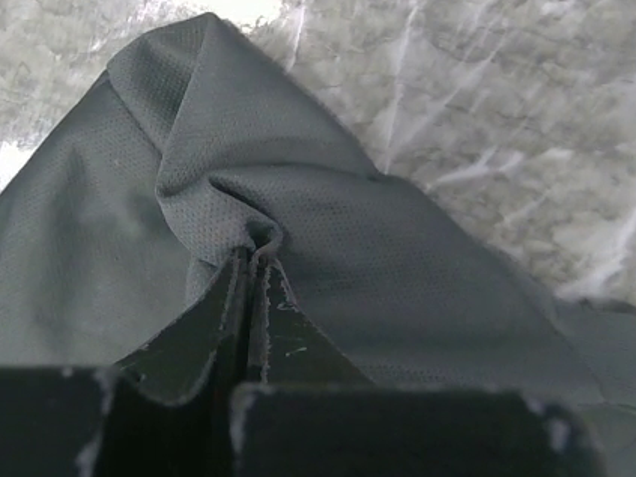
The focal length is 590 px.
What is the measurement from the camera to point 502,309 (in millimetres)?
196

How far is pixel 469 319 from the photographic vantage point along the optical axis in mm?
196

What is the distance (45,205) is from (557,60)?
0.16 meters

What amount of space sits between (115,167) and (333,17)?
3.19 inches

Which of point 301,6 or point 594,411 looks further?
point 594,411

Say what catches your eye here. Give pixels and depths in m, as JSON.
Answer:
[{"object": "grey cloth", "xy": [253, 158], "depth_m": 0.171}]

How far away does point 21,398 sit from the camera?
33mm

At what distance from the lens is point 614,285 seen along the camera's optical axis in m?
0.20

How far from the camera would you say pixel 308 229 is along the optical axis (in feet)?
0.57

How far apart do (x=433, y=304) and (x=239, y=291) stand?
0.09 metres

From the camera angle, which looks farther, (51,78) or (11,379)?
(51,78)

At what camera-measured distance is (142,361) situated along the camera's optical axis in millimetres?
82

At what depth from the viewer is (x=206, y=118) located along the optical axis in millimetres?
166

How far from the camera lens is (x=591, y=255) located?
0.20 metres

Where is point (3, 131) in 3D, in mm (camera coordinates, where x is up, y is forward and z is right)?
(34, 181, -101)

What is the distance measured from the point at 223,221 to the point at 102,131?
1.96 inches

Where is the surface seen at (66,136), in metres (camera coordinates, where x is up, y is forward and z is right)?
(0.031, 0.175, -0.077)
